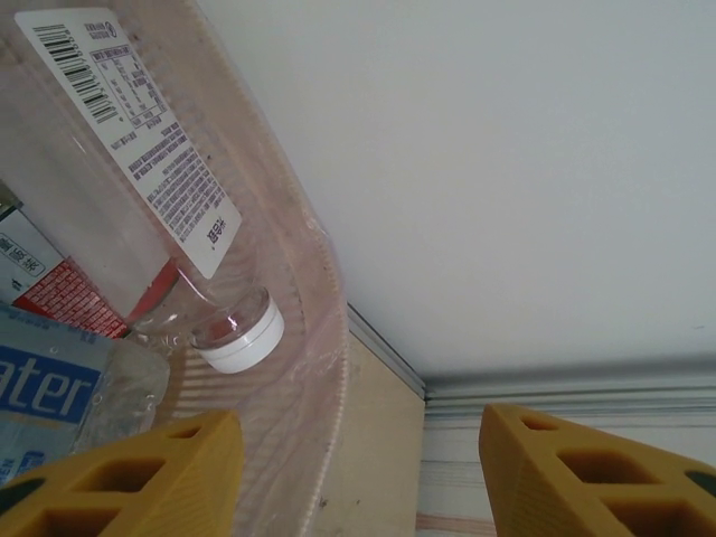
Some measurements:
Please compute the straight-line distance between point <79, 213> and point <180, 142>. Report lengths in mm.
roughly 48 mm

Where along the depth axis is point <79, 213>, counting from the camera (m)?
About 0.157 m.

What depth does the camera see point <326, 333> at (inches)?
7.9 in, roughly.

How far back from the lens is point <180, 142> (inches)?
Estimated at 7.0 in.

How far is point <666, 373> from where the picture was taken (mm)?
Point <666, 373> sits about 835 mm away.

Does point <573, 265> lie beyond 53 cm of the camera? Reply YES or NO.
YES

